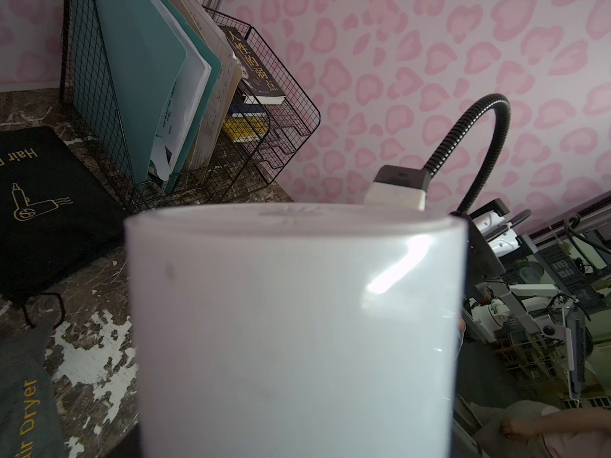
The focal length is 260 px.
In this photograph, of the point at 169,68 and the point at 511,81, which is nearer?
the point at 169,68

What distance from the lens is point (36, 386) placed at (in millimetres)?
258

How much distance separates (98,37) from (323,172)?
0.61 meters

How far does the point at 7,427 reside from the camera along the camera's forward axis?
0.23 meters

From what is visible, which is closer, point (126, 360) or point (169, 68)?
point (169, 68)

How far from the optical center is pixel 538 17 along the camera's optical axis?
0.53 metres

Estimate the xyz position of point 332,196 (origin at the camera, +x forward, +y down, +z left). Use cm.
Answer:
(86.7, -10.1, -8.7)

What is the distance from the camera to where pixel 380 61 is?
652 millimetres

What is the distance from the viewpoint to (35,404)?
254 mm

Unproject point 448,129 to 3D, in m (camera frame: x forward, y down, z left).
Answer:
(0.672, -0.235, -0.358)

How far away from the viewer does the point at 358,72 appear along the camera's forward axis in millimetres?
680

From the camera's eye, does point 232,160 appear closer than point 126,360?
No

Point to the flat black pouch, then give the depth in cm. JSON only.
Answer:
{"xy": [10, 206], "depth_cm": 35.2}

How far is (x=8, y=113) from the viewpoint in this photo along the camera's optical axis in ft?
1.35

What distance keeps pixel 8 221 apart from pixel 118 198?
151mm

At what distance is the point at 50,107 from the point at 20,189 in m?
0.20

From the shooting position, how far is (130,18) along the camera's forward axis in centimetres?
31.6

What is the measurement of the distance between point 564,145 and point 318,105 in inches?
22.83
